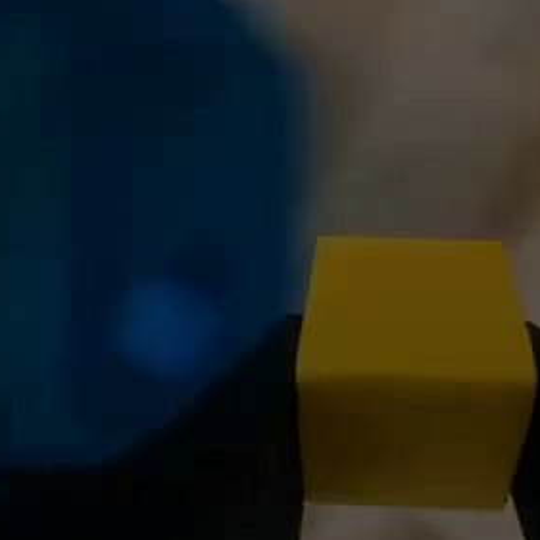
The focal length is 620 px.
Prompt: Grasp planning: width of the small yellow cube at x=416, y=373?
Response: roughly 3.2 centimetres

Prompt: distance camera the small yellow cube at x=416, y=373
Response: I'd estimate 8.0 centimetres.

